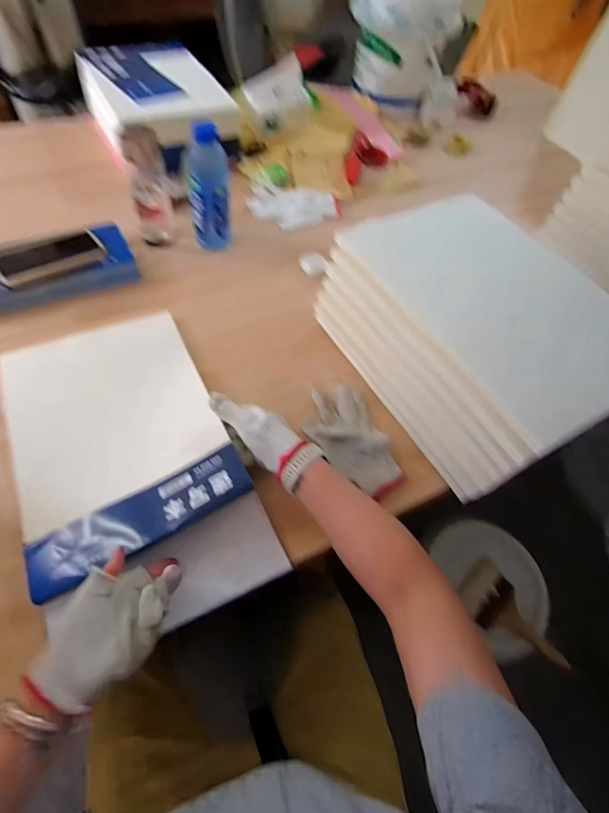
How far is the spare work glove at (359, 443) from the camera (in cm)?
56.7
